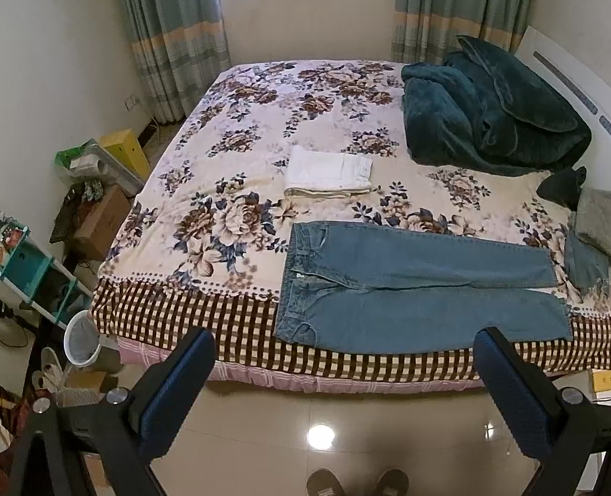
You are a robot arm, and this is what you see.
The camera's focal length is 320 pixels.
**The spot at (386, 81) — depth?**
Approximately 56.1 inches

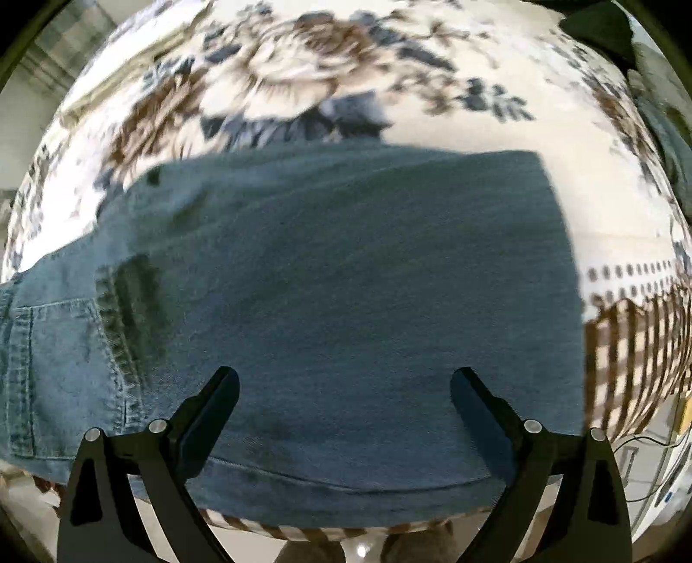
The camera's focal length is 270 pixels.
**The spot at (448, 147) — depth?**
Approximately 7.6 inches

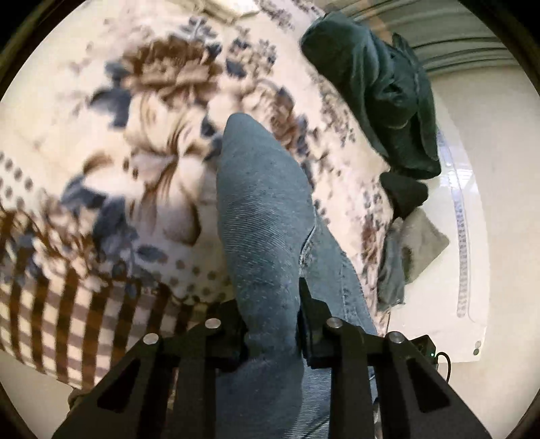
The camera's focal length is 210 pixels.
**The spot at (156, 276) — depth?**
Approximately 6.9 inches

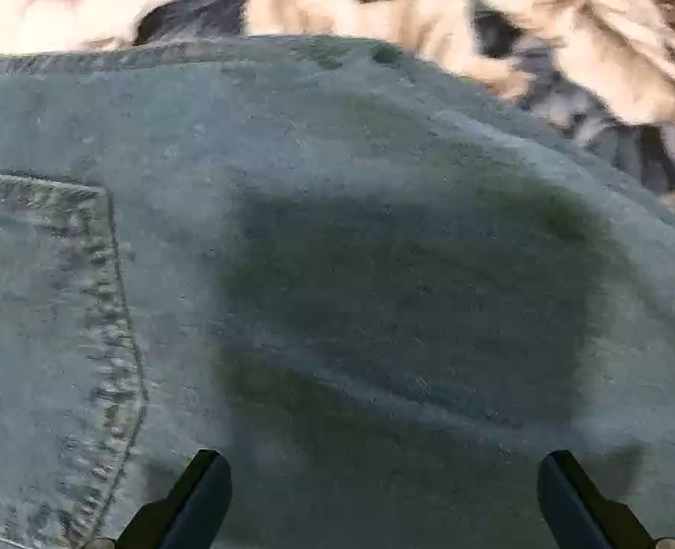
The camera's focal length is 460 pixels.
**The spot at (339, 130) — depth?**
Approximately 6.1 inches

